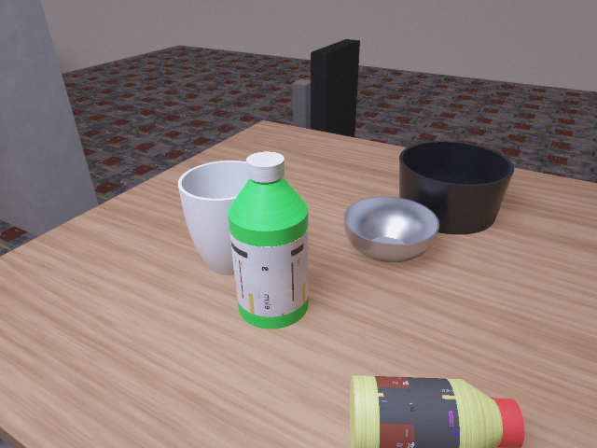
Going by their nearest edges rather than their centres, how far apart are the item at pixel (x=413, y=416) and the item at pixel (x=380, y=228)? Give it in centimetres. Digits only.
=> 15.5
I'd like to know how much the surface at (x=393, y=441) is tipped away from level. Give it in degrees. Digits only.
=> 66
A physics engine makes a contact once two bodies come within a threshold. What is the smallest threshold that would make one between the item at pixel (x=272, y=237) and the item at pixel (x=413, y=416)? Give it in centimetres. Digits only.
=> 9.7
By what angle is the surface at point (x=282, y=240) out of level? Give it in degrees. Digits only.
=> 90
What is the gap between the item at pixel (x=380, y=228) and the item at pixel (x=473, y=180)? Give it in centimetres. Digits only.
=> 1.3
